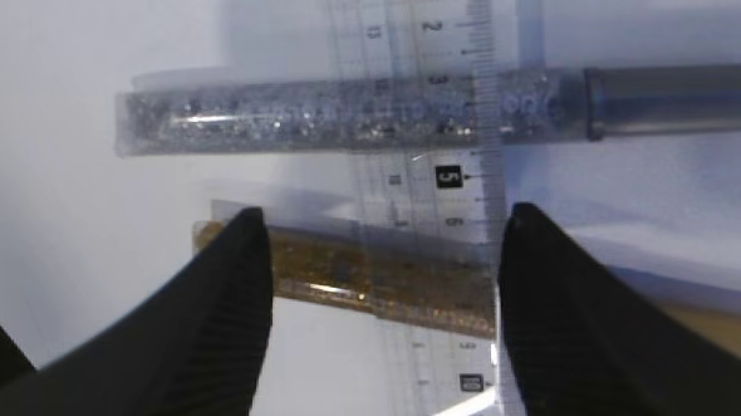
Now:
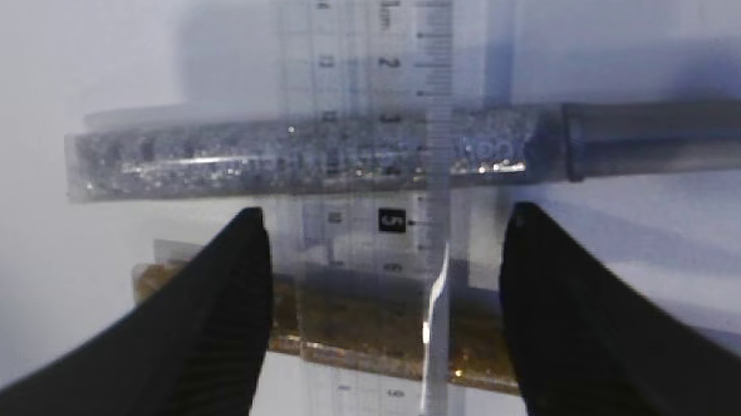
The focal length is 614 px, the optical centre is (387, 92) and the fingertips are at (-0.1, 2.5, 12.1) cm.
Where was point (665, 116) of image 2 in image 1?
[679, 78]
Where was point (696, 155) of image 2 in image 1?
[707, 117]
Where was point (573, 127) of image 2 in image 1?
[594, 88]
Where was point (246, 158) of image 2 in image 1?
[287, 112]
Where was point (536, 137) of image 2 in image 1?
[559, 95]
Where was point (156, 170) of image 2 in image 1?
[202, 124]
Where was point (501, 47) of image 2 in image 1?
[532, 13]
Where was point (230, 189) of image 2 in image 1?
[272, 142]
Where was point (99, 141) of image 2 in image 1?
[148, 98]
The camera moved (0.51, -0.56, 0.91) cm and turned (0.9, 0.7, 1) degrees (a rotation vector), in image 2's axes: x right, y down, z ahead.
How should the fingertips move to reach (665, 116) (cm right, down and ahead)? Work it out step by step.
In image 1: (679, 78)
Lens distortion: small
Without the rotation = (679, 78) rotated by (-0.9, -0.7, -1) degrees = (670, 83)
Parallax in y = 83 - 116 = -33 px
Pixels from centre = 83 - 92 = -9 px
Depth = (focal length * move down - pixels from centre * move ahead) / parallax = (614 * (-0.56) - (-9) * 0.91) / (-33) = (-343.84 - (-8.19)) / (-33) = -335.65 / (-33) = 10.2 cm
Right of the camera = (x - centre x) * depth / focal length = (665 - 387) * 10.2 / 614 = 4.6 cm
Down from the camera = (y - centre y) * depth / focal length = (116 - 92) * 10.2 / 614 = 0.4 cm
From the fingertips = (right, down, depth) - fingertips = (4.6, 0.4, 10.2) - (-0.1, 2.5, 12.1) = (4.7, -2.1, -1.9) cm
Would closing now pinch that exact spot? no
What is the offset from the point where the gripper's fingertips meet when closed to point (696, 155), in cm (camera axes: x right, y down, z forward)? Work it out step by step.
In image 1: (707, 117)
Lens distortion: small
Without the rotation = (707, 117) rotated by (-0.9, -0.7, -1) degrees = (698, 121)
Parallax in y = 121 - 155 = -34 px
Pixels from centre = 121 - 92 = 29 px
Depth = (focal length * move down - pixels from centre * move ahead) / parallax = (614 * (-0.56) - 29 * 0.91) / (-34) = (-343.84 - 26.39) / (-34) = -370.23 / (-34) = 10.9 cm
Right of the camera = (x - centre x) * depth / focal length = (696 - 387) * 10.9 / 614 = 5.5 cm
Down from the camera = (y - centre y) * depth / focal length = (155 - 92) * 10.9 / 614 = 1.1 cm
From the fingertips = (right, down, depth) - fingertips = (5.5, 1.1, 10.9) - (-0.1, 2.5, 12.1) = (5.6, -1.4, -1.2) cm
Would closing now pinch that exact spot? no
